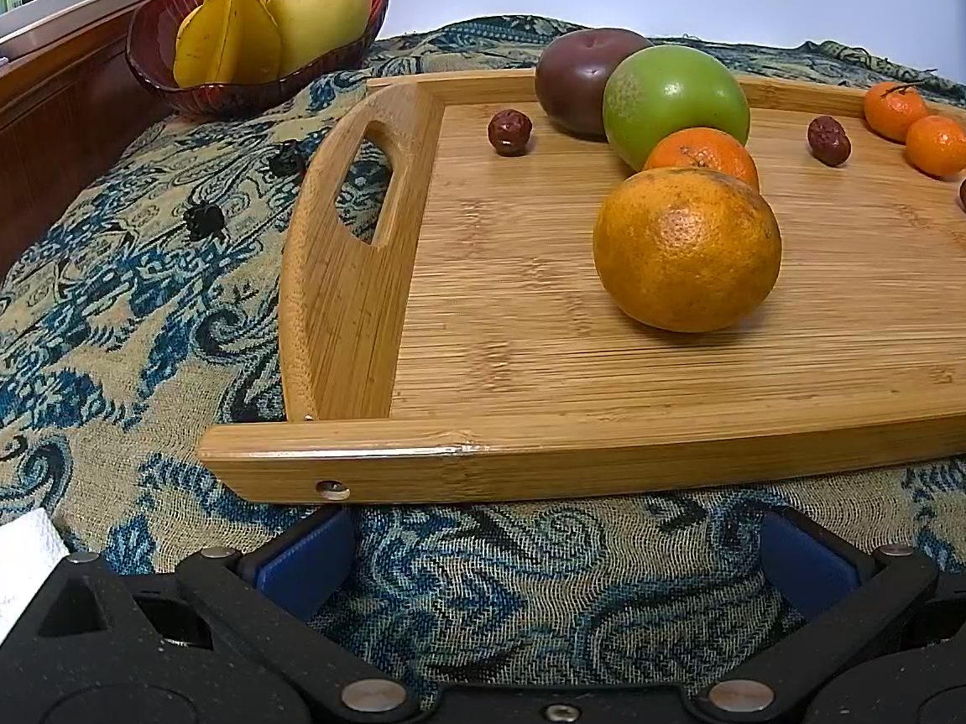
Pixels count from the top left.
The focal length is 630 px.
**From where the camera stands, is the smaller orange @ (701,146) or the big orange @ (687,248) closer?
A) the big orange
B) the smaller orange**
A

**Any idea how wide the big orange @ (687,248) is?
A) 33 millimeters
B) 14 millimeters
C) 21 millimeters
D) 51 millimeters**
D

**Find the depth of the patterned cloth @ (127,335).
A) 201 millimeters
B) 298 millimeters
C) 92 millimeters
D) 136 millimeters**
A

